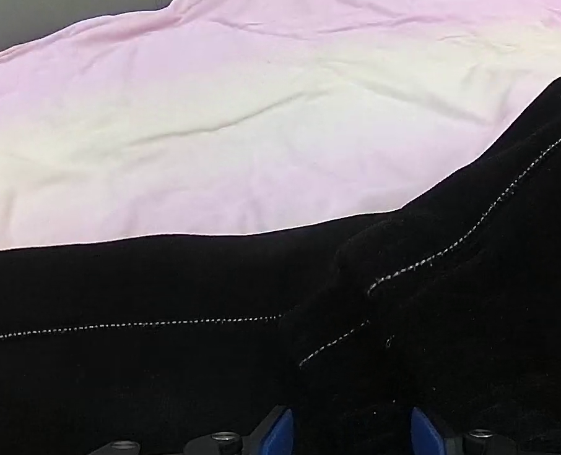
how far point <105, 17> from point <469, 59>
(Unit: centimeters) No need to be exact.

52

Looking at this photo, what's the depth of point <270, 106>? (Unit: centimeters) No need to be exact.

39

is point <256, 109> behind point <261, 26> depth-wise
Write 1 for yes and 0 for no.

0

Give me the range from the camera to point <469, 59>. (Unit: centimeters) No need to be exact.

46

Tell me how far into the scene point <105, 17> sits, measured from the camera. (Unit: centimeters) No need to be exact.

63

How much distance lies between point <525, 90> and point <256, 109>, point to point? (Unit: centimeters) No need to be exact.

26

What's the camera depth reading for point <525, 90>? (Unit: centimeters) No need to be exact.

39

